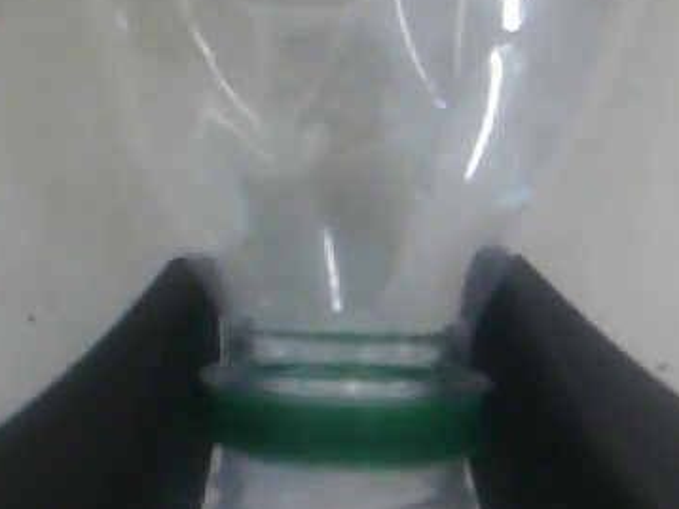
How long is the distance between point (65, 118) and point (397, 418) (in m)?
0.068

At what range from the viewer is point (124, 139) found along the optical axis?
0.134 meters

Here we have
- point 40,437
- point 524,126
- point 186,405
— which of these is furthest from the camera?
point 524,126

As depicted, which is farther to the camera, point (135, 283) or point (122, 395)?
point (135, 283)

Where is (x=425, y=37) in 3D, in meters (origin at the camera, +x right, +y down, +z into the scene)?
(0.012, -0.030, 0.125)

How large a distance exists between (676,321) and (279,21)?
7.0 cm

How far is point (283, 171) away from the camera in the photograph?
126 mm

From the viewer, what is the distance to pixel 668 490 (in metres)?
0.072

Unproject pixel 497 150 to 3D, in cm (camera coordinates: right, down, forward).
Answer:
(2.2, -1.5, 13.0)

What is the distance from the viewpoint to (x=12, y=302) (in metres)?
0.139

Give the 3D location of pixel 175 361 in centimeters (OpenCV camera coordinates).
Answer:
(-1.7, 1.1, 10.0)

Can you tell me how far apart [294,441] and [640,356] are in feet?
0.198

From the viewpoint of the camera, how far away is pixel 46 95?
5.24 inches

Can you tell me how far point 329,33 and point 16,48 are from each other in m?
0.046

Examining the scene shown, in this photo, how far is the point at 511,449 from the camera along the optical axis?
10.3 centimetres

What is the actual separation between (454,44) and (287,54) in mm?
23

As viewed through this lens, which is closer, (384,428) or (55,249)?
(384,428)

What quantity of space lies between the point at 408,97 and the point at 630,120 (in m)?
0.032

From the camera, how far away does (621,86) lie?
0.130 metres

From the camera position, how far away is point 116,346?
100mm

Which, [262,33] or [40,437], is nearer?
[40,437]

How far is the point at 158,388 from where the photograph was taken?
93 millimetres

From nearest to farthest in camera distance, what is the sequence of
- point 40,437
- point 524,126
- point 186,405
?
1. point 40,437
2. point 186,405
3. point 524,126
